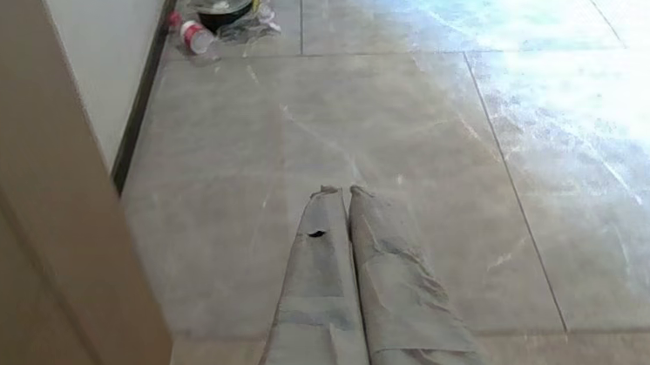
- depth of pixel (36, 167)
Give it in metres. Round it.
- ~0.40 metres
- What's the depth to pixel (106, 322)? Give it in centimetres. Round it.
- ~52 centimetres
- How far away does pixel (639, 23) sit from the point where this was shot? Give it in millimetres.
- ~1608 millimetres
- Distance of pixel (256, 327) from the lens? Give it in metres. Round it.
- ~0.88 metres
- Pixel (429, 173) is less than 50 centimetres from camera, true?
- no
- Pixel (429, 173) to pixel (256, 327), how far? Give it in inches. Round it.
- ~19 inches
